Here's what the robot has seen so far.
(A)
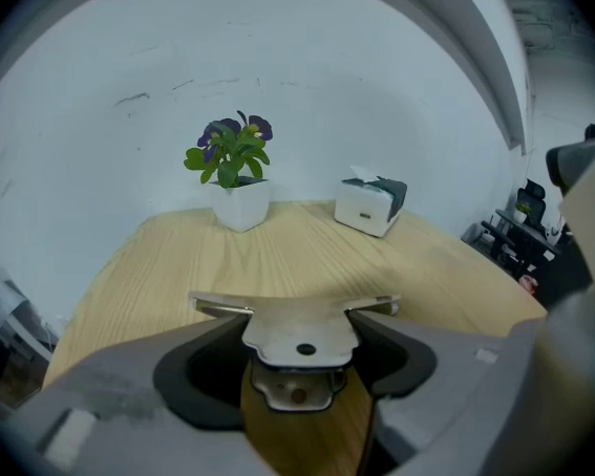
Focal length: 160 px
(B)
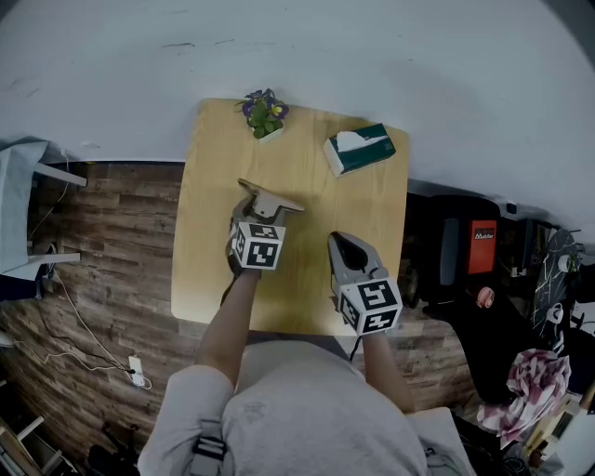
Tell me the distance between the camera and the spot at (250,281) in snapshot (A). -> 14.2 cm
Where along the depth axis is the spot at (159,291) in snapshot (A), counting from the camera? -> 11.4 cm
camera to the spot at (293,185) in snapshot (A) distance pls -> 32.5 cm
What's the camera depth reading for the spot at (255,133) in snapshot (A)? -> 17.7 cm
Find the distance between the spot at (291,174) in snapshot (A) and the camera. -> 31.2 cm
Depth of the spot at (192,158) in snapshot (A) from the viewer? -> 17.8 cm
